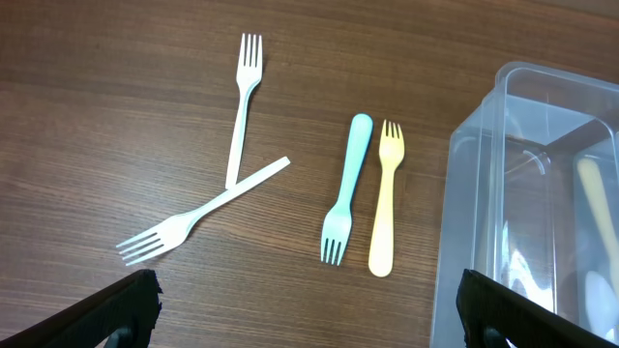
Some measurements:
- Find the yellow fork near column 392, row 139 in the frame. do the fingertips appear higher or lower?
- lower
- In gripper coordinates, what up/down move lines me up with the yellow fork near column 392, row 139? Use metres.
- 0.036 meters down
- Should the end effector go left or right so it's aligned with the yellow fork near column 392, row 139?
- right
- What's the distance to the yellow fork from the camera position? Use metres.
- 0.320 meters
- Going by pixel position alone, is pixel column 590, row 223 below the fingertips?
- no
